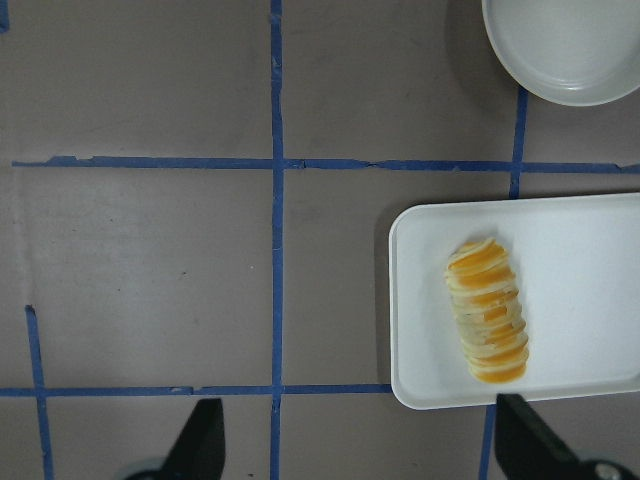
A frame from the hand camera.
Seen from the camera, which is farther off, point (581, 377) or point (145, 178)? Answer in a sentence. -> Between point (581, 377) and point (145, 178), the more distant from the lens is point (581, 377).
Estimate the distance between the camera and point (73, 227). Measure in inches. Answer in a sentence. -> In camera coordinates, point (73, 227) has a depth of 17.5 inches.
Please give distance of point (94, 93) from point (581, 377). Measure in inches. Answer in a sentence. -> The segment joining point (94, 93) and point (581, 377) has a length of 22.6 inches.
